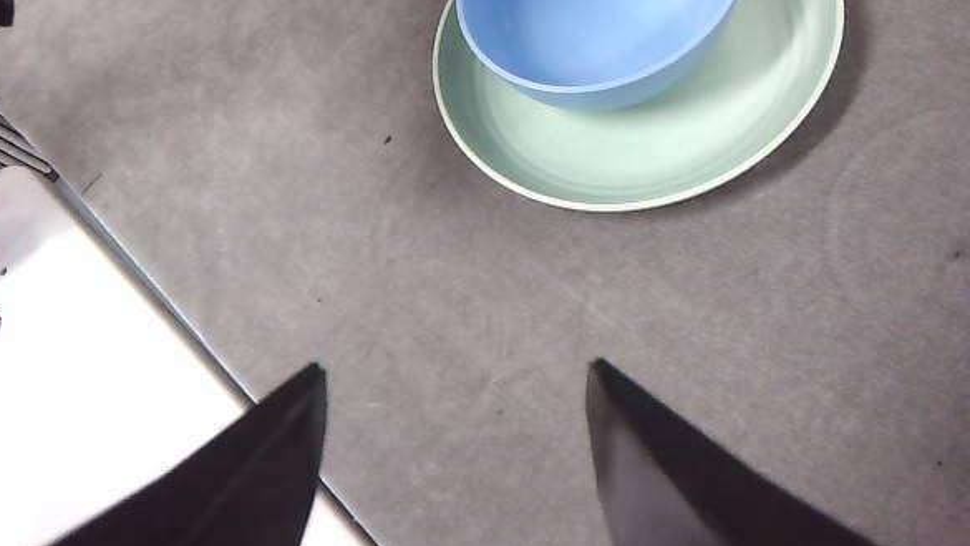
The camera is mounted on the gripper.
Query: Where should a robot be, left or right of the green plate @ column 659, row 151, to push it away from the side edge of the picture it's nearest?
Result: right
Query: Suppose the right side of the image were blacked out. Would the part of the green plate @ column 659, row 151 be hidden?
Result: yes
